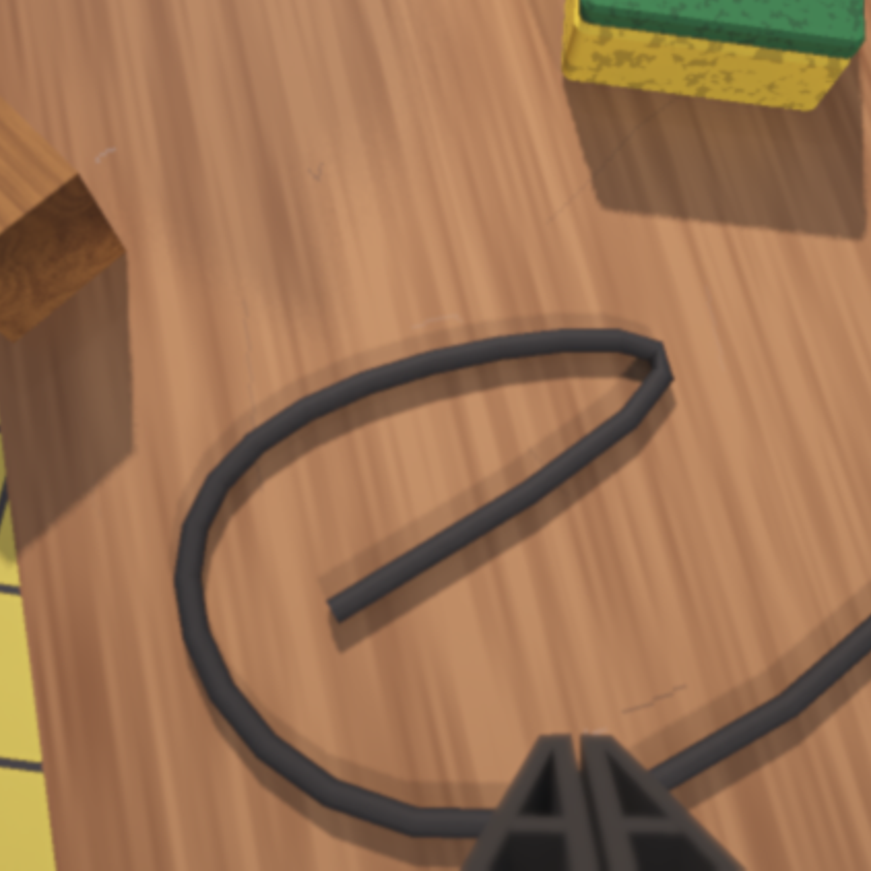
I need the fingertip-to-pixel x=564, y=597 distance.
0.078m
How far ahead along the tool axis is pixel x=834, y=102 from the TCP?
0.128m
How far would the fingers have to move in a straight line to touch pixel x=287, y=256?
0.123m
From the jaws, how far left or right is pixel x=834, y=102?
right: 0.069m
